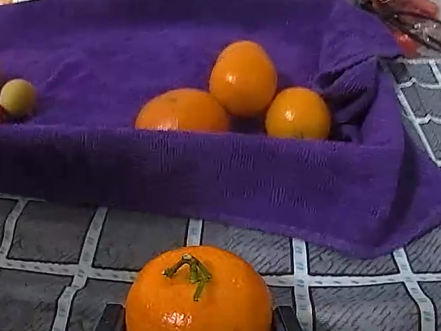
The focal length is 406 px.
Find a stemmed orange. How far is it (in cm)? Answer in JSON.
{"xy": [198, 325], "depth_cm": 9.8}
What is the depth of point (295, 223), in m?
0.16
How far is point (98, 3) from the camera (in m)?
0.30
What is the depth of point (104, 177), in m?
0.17
